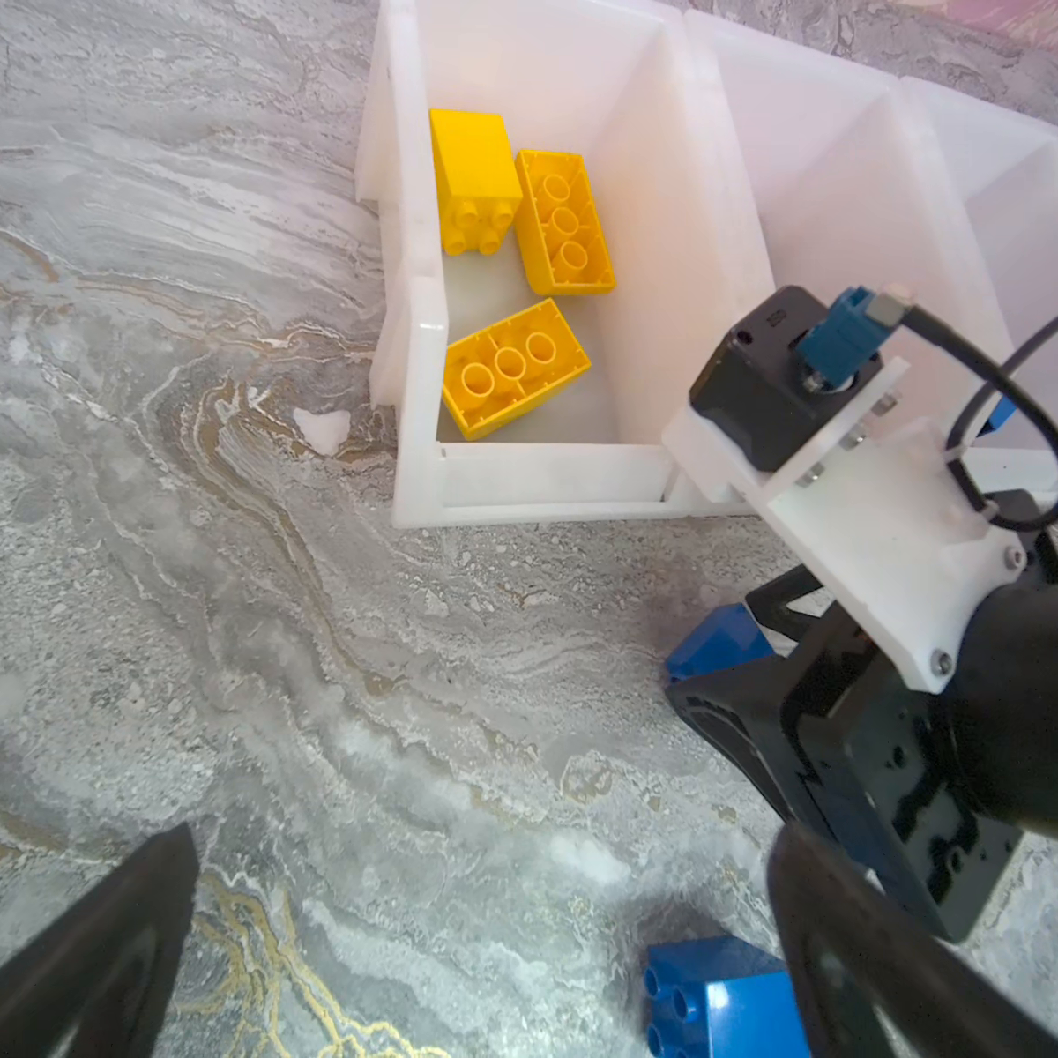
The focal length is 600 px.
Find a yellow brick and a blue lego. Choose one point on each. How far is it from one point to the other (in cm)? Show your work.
Yellow brick: at (480, 192), depth ≈ 23.7 cm
Blue lego: at (726, 641), depth ≈ 24.0 cm
Difference across the image ≈ 19.5 cm
Depth difference = 24.0 − 23.7 = 0.3 cm
Total distance = √(difference across the image² + depth difference²) = √(19.5² + 0.3²) = 19.5 cm
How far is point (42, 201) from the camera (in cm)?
21.6
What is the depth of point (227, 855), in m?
0.183
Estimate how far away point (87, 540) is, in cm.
19.3
